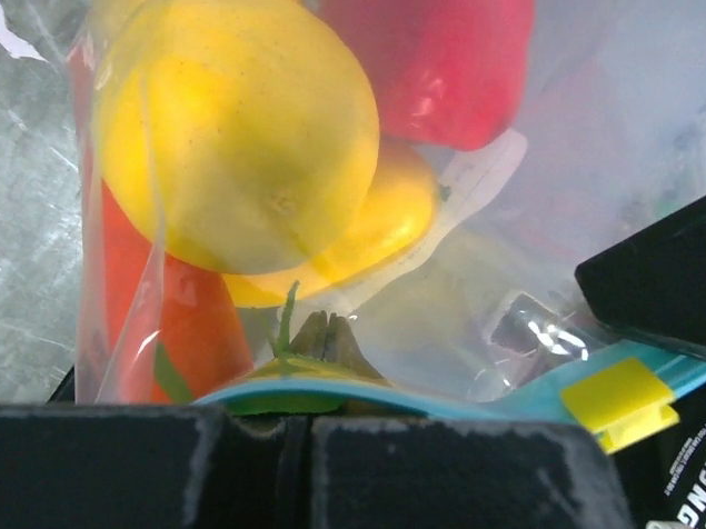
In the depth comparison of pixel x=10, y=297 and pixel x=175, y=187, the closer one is pixel x=175, y=187.
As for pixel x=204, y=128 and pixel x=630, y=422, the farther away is pixel x=204, y=128.
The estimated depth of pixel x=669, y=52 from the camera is 0.539 meters.
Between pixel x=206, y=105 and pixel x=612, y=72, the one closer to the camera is pixel x=206, y=105.
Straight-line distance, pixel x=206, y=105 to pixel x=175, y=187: 0.020 meters.
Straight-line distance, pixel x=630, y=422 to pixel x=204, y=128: 0.099 meters.
